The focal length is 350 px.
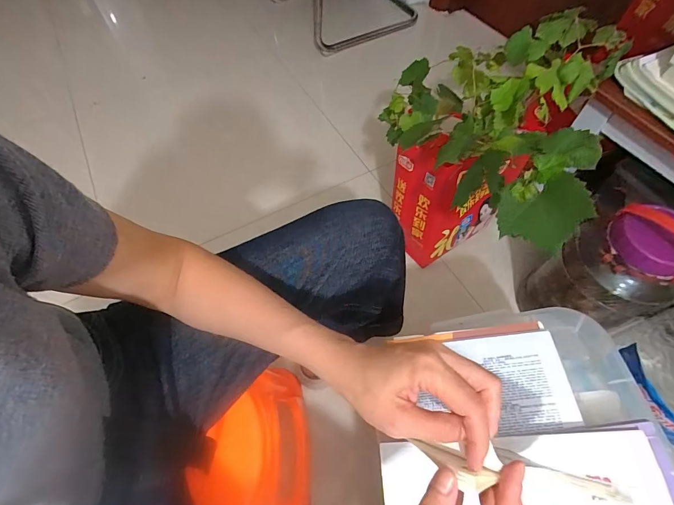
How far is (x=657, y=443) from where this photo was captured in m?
0.40

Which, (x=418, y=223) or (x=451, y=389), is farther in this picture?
(x=418, y=223)

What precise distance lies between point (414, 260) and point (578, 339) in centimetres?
46.3

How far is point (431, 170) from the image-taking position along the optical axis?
0.72m

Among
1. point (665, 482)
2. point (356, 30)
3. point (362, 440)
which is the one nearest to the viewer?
point (665, 482)

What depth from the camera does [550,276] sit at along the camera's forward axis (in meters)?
0.78

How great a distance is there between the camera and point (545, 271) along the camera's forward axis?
79.1 centimetres

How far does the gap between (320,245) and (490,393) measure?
239mm

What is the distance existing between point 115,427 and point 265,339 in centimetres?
16.2

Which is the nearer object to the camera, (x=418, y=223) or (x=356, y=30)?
(x=418, y=223)

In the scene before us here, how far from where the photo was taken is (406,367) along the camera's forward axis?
25.6 centimetres

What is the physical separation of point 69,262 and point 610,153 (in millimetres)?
990

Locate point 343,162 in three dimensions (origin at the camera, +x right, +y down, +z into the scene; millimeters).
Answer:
(22, -289, 1115)

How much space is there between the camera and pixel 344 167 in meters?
1.11

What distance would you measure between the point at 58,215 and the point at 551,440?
20.51 inches

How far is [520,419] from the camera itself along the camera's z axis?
43.8 cm

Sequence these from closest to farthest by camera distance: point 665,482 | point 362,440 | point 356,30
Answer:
1. point 665,482
2. point 362,440
3. point 356,30

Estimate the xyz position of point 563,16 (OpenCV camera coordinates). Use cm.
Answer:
(38.0, -39.6, 58.2)

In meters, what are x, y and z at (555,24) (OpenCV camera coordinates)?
(0.378, -0.394, 0.598)

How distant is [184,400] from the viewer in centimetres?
39.7

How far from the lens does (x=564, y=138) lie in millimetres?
461

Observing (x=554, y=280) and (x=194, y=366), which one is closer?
(x=194, y=366)

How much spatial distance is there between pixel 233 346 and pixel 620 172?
90.0 cm
